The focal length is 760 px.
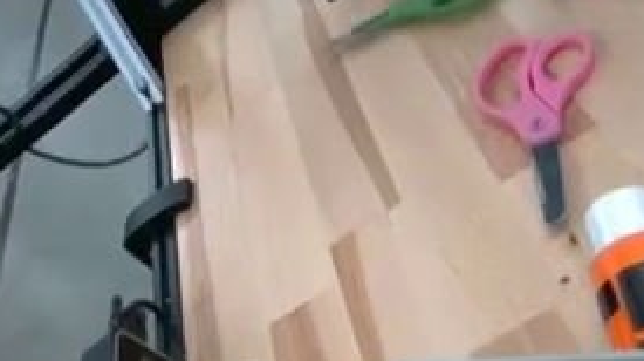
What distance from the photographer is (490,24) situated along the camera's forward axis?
1.426ft

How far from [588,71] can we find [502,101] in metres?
0.041

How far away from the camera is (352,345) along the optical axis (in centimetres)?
34.2

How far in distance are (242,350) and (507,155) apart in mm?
159

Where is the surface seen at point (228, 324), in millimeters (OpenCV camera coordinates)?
(-51, 77, 401)

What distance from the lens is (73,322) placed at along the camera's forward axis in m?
2.129

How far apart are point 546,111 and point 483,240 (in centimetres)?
6.7

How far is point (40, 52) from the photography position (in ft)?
11.619

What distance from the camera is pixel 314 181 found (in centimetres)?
43.8

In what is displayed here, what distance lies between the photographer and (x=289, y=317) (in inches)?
14.85

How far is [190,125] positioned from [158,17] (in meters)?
0.179

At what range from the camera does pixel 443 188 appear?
37.4 centimetres

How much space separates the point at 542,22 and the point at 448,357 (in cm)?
19.1

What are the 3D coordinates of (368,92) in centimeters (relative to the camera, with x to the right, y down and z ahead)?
(2.6, -5.0, 46.3)

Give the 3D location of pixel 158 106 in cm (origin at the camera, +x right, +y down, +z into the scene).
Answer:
(-13.6, -6.0, 62.7)

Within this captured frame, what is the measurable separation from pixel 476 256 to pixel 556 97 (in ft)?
0.275

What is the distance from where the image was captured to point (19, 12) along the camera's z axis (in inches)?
163.37

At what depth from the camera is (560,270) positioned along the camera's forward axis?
0.308 meters
